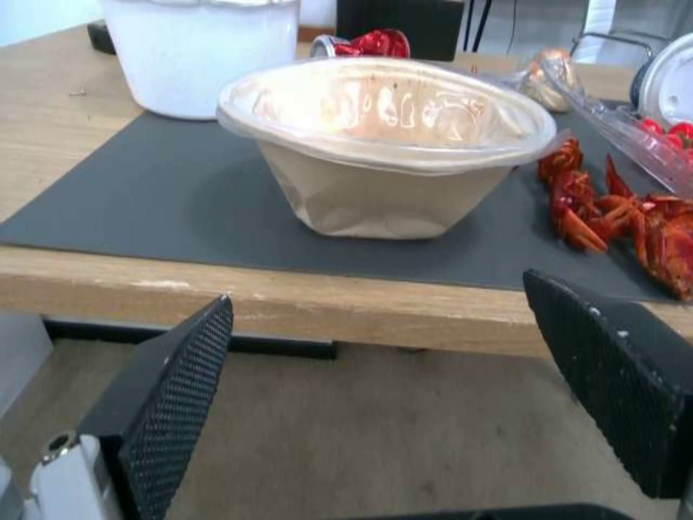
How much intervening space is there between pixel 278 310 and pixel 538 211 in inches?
8.52

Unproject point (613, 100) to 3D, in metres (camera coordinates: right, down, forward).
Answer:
(0.422, -0.191, 0.547)

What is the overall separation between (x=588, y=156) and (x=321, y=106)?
29.1cm

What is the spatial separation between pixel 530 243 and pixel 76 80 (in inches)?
21.49

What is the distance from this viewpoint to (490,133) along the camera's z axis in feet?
0.812

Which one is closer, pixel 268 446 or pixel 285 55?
pixel 285 55

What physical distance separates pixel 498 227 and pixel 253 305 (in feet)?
0.608

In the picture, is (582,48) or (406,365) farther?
(582,48)

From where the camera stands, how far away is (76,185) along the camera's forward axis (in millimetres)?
273

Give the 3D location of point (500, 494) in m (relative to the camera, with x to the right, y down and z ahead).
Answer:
(0.416, 0.466, 0.936)

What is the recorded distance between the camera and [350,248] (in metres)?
0.241

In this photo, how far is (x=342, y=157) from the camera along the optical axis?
17.0cm

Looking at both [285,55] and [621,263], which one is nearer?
[621,263]

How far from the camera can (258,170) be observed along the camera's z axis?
30.9cm

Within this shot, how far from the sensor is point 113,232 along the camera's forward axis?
9.29 inches

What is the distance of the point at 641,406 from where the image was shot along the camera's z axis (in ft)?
0.235

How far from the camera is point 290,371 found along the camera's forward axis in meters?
1.137

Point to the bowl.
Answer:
(382, 145)
